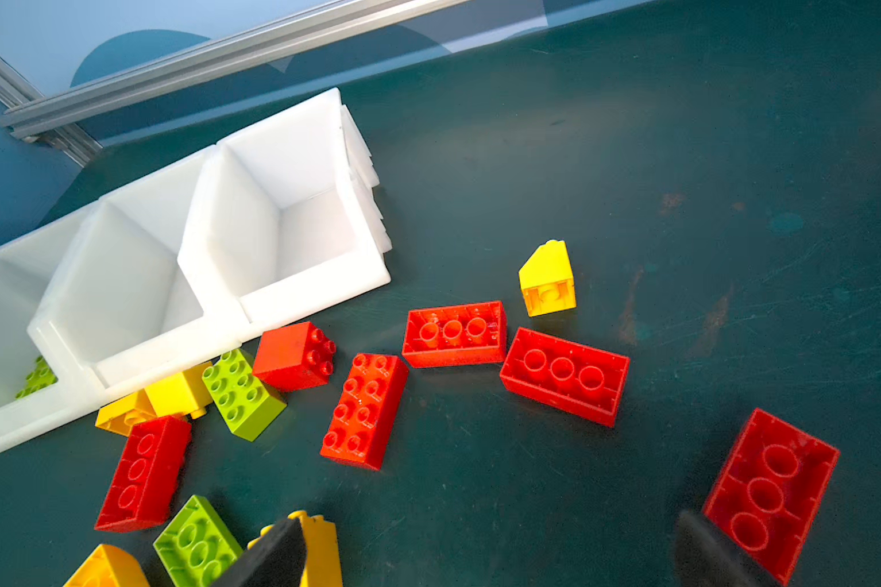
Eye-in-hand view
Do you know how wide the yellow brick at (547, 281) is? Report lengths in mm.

~32 mm

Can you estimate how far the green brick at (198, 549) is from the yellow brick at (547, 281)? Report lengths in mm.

~258 mm

